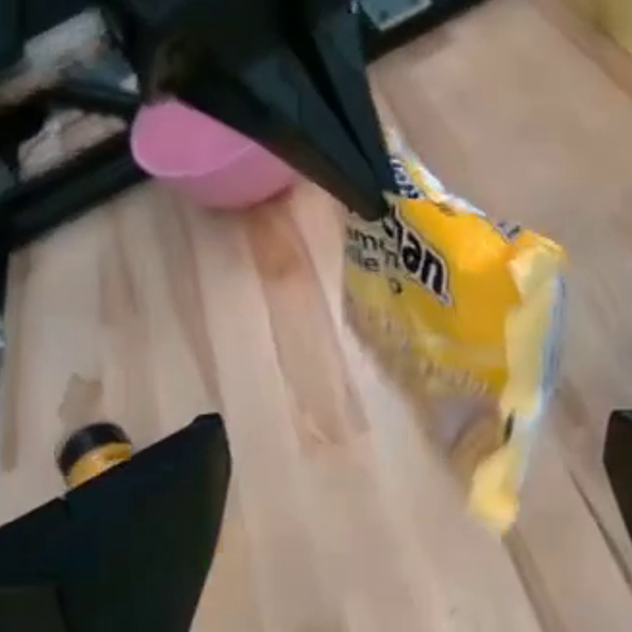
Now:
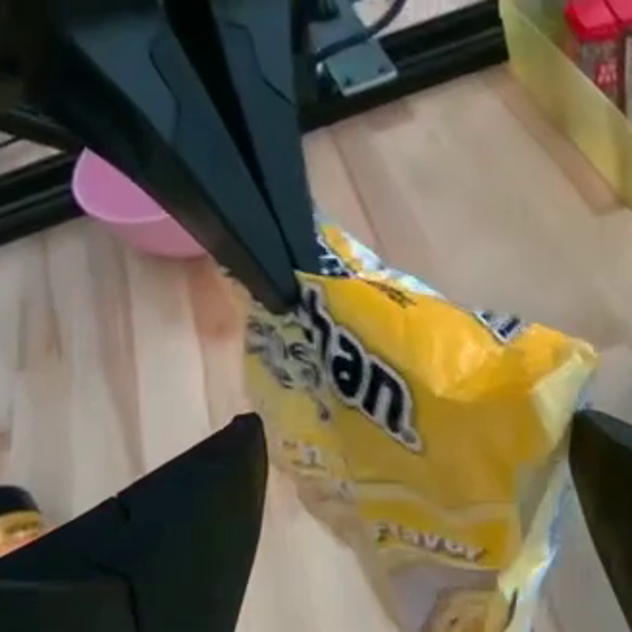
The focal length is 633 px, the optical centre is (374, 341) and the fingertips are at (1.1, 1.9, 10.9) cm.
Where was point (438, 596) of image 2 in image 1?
[466, 417]
